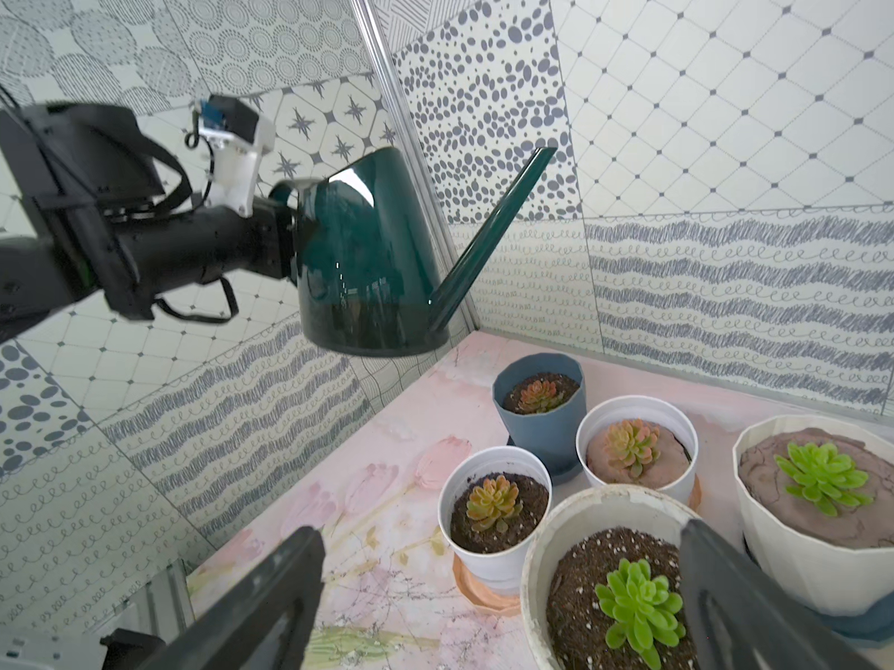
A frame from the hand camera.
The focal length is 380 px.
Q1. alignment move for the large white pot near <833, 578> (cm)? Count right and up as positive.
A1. (27.3, -21.7)

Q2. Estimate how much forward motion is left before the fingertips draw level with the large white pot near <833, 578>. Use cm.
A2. 12.7

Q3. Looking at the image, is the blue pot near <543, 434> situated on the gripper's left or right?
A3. right

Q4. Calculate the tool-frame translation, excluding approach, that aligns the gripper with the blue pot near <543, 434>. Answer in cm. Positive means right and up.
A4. (6.1, -25.9)

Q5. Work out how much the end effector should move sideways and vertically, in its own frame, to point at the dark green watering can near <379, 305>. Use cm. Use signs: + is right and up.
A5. (-10.3, -4.1)

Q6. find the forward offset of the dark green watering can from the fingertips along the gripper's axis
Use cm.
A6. 23.4

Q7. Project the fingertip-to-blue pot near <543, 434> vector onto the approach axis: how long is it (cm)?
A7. 33.3

